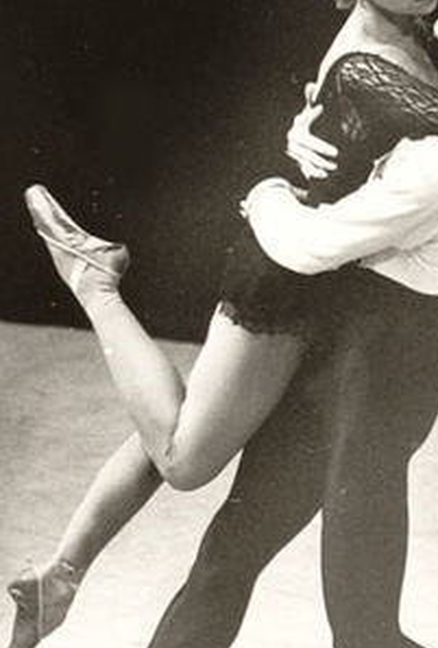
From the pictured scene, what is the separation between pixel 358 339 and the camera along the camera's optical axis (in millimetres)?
9854

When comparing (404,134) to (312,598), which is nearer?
(404,134)

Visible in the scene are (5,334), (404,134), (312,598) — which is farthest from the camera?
(5,334)

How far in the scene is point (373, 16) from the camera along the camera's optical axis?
991cm

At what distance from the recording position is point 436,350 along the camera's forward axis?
990 cm

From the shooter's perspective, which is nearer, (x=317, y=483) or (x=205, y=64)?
(x=317, y=483)

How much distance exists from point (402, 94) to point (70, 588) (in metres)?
1.23

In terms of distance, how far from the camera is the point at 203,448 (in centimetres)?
999

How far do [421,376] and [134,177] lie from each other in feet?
5.22

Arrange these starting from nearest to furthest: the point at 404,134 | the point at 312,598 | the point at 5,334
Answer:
the point at 404,134 → the point at 312,598 → the point at 5,334

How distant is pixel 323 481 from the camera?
10.0 meters

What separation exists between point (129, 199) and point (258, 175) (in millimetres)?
731

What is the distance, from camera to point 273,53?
448 inches

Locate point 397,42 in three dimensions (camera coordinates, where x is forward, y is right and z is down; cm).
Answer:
(988, 33, -53)

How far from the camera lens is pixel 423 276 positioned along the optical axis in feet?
32.1

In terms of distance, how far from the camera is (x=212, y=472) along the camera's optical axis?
10.0 meters

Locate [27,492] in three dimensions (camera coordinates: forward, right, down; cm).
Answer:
(1251, -45, 40)

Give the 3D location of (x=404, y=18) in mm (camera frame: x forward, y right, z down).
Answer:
(9894, 347, -571)

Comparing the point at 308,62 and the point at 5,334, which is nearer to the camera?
the point at 308,62

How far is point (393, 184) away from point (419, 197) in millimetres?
61

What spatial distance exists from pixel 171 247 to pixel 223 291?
1364 mm

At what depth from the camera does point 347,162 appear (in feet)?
32.2

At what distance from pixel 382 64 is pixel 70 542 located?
1.16 m
